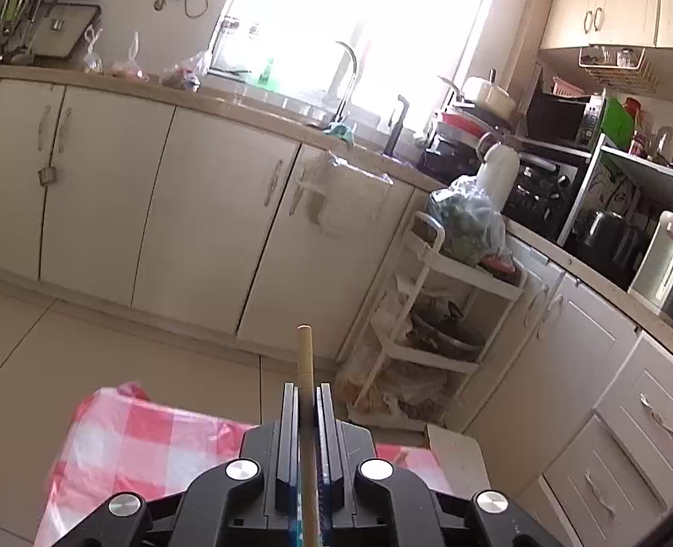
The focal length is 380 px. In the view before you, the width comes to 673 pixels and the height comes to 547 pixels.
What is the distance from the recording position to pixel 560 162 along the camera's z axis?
1226mm

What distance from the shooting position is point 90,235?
99.8 centimetres

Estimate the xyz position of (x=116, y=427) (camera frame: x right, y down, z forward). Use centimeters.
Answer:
(-24.9, 17.3, 35.1)

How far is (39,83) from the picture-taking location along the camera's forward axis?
761mm

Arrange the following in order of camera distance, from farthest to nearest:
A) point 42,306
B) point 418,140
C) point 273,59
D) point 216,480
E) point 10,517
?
point 418,140, point 273,59, point 42,306, point 10,517, point 216,480

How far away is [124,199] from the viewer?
3.214ft

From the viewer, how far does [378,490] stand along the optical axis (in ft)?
0.228

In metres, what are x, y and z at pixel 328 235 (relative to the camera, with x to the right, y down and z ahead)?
(-0.022, -0.114, 1.134)

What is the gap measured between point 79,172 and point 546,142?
5.626 feet

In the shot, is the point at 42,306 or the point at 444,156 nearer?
the point at 42,306

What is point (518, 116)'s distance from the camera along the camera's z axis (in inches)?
51.13

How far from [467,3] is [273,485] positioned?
208.5cm

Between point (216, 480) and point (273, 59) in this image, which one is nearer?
point (216, 480)

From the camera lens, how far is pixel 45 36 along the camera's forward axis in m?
0.950

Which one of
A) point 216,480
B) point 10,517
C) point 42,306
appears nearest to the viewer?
point 216,480

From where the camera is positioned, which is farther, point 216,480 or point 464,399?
point 464,399

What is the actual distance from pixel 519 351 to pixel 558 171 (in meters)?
0.713

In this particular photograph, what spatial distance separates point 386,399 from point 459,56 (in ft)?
5.212

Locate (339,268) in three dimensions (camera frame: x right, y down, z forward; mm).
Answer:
(11, -15, 1189)

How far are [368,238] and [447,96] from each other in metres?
0.895

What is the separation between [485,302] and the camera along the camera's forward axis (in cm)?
121.7

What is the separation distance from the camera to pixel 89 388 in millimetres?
838
